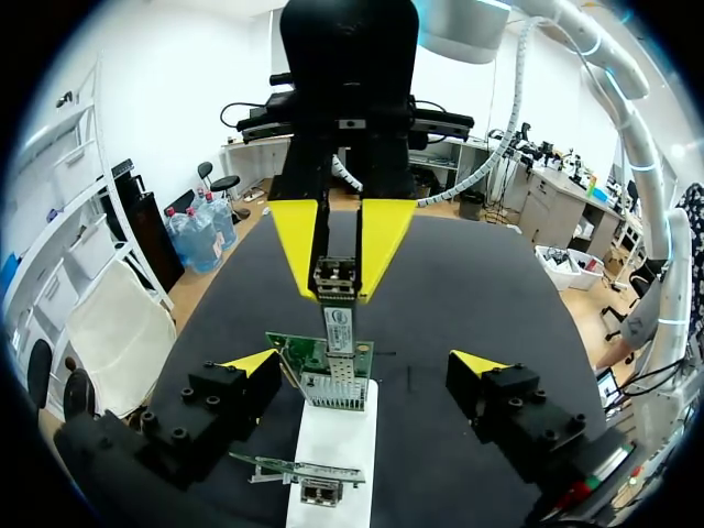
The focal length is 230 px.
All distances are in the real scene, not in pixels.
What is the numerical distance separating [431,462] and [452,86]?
296.9 cm

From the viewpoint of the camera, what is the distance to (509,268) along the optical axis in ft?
1.351

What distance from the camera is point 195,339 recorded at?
0.893ft

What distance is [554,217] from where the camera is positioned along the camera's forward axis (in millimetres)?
1296

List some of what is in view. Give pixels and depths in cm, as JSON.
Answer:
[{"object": "optical module", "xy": [339, 326], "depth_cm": 11.2}, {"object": "network port", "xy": [341, 369], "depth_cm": 14.2}]

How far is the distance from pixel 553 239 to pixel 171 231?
3.019m

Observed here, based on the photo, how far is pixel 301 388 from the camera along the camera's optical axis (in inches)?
6.87

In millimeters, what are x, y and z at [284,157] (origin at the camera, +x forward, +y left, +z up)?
(2709, 1046, 1481)

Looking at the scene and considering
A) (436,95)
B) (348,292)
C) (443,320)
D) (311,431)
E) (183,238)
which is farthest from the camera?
(436,95)

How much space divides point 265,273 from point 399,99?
0.363m

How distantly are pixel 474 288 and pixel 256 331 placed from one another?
1.174 ft

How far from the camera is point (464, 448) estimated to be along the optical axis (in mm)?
180

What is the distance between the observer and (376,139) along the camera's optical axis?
11.6cm

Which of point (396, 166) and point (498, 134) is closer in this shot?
point (396, 166)

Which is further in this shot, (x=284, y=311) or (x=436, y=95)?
(x=436, y=95)

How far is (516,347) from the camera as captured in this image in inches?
10.88

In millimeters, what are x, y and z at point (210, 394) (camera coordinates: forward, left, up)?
(59, 53, -44)

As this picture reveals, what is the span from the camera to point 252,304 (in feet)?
1.100
